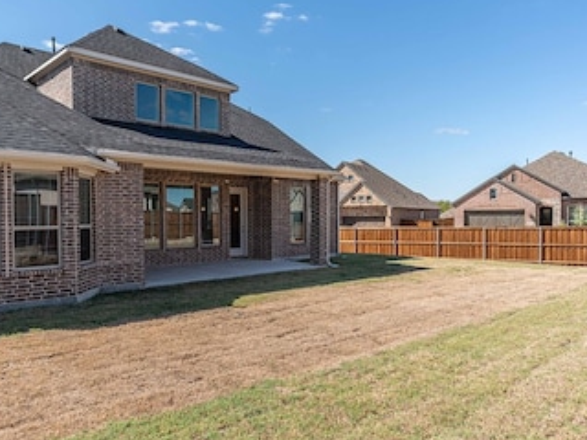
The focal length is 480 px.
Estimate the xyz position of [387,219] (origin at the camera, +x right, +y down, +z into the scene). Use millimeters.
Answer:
(7703, -79, 41895)

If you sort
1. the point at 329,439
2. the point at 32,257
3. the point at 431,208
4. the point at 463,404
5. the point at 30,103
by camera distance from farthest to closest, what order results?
the point at 431,208 > the point at 30,103 > the point at 32,257 > the point at 463,404 > the point at 329,439

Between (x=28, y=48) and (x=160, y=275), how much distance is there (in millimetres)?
9853

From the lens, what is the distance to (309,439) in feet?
12.0

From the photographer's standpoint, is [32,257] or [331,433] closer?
[331,433]

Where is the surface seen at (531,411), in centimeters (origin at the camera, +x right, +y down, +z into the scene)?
(204, 168, 446)

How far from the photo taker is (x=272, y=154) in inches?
586

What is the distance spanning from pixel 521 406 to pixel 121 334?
5020mm

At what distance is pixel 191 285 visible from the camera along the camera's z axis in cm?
1143

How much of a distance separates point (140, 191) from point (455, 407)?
8.37m

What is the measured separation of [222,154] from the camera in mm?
13011

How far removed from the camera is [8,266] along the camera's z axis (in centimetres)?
791

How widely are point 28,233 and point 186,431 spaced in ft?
20.4

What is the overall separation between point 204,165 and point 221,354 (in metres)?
7.12

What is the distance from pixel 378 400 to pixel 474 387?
110 cm

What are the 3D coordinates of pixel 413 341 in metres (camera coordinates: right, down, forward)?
(1.58, 1.67, 6.75)

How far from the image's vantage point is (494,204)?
43.1 m

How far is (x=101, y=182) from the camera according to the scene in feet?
32.8

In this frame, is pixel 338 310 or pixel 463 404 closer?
pixel 463 404

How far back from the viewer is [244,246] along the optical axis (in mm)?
16927

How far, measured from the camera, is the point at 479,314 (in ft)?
29.2

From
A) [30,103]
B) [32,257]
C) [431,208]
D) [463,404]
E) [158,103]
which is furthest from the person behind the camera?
[431,208]
